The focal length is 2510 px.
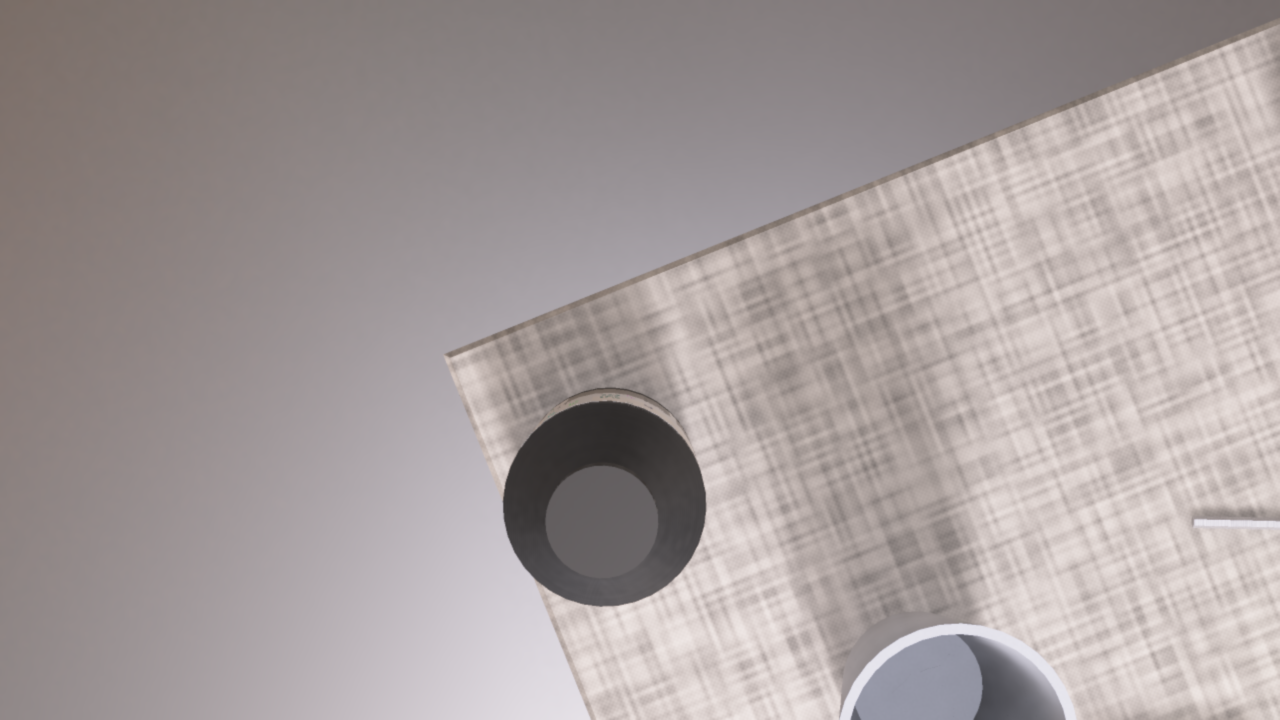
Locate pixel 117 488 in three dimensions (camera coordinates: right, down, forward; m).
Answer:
(-0.322, 0.079, 1.545)

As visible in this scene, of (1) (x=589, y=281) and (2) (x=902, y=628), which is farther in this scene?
(1) (x=589, y=281)

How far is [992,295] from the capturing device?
0.84 m

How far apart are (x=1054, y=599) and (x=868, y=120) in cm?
73.5

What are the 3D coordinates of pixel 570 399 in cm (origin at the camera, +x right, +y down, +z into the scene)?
(-2.2, 1.3, 80.4)

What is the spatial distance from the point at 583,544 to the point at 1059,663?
24.0cm

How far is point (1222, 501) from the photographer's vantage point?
0.84 metres

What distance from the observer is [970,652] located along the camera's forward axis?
836 mm

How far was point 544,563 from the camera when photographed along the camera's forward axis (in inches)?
27.76

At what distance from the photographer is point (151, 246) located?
1.54 meters

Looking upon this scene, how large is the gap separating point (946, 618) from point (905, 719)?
0.238 ft

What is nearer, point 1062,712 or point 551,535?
point 551,535

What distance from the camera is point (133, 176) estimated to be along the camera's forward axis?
154.0cm

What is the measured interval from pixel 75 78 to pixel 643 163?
35.2 centimetres

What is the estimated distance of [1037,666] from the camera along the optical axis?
0.73m

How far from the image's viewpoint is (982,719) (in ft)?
2.71

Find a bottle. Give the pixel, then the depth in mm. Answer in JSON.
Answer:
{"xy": [605, 498], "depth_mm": 666}

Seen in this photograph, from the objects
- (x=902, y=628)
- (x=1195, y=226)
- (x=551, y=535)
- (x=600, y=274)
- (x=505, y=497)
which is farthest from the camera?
(x=600, y=274)
